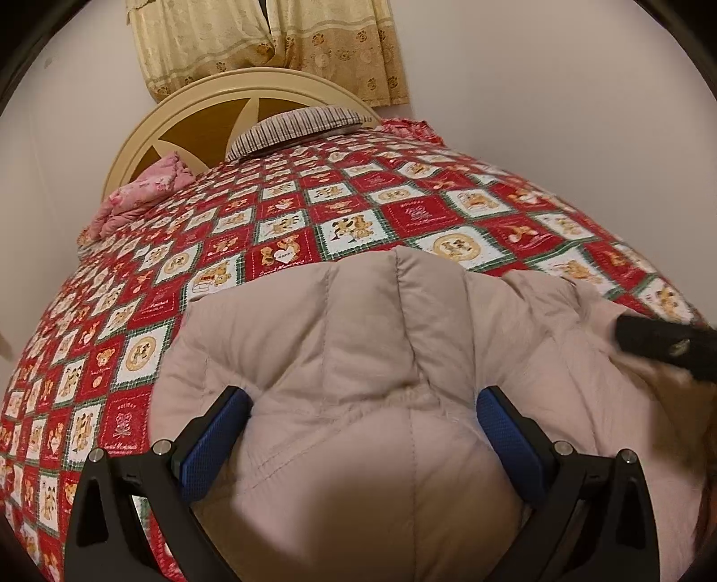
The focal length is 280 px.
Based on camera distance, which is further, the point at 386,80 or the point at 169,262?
the point at 386,80

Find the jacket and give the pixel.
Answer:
(358, 358)

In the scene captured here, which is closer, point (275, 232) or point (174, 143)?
point (275, 232)

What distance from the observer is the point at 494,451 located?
82 mm

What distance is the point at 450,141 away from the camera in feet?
4.496

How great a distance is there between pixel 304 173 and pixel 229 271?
428 millimetres

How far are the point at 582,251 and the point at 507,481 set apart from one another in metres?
0.346

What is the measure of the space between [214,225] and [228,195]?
0.685 feet

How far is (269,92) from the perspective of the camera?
3.411 feet

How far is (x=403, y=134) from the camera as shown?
1.184 meters

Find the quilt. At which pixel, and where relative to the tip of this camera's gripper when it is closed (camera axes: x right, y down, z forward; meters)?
(313, 215), offset (-0.081, -0.189, 0.282)

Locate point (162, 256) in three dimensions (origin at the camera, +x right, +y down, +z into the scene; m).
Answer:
(-0.386, -0.108, 0.418)

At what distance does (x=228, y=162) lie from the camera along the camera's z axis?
3.612 ft

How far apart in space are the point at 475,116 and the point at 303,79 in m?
1.006

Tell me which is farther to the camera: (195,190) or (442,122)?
(442,122)

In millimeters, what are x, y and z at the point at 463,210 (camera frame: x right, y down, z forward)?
(147, -151, 373)

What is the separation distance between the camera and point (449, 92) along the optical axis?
1165mm

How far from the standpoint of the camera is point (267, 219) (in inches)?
16.99

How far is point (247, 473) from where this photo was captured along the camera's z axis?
80 millimetres
